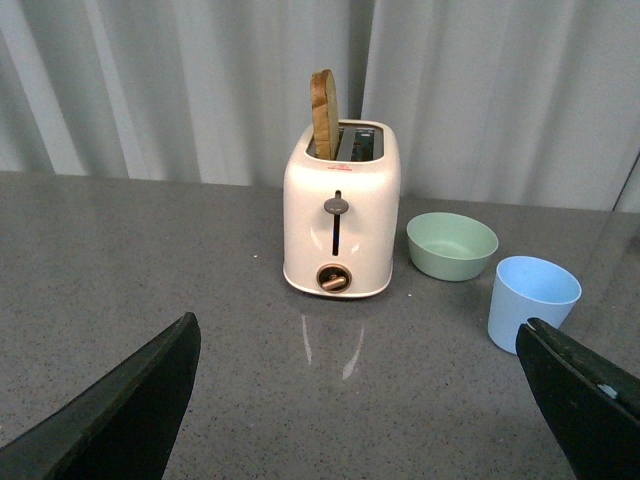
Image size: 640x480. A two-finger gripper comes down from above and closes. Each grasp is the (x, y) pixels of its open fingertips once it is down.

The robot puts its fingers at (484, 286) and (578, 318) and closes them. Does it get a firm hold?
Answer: Yes

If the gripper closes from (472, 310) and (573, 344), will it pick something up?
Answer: No

